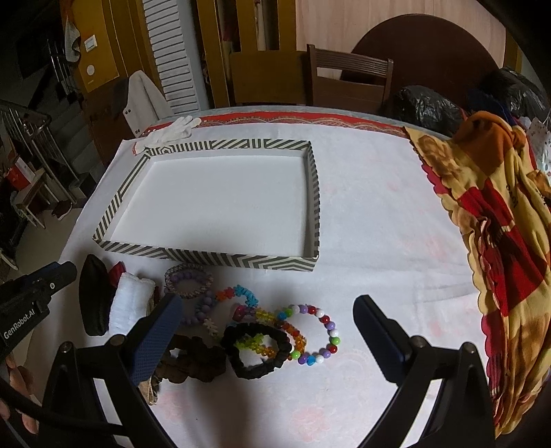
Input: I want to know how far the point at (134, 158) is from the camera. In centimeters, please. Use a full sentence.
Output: Judging by eye, the point at (134, 158) is 41.9 cm from the camera.
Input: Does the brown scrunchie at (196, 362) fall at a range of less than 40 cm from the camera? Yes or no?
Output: yes
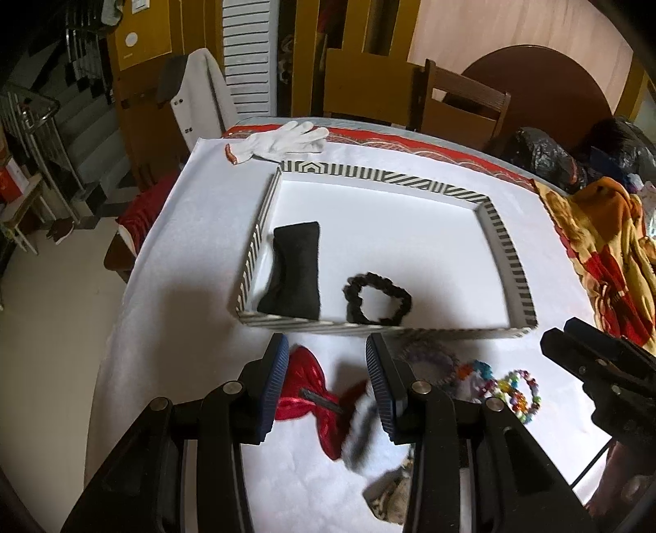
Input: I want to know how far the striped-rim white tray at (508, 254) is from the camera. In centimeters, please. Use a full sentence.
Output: Judging by eye, the striped-rim white tray at (508, 254) is 28.7 cm from the camera.
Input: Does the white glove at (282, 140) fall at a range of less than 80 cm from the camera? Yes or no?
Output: yes
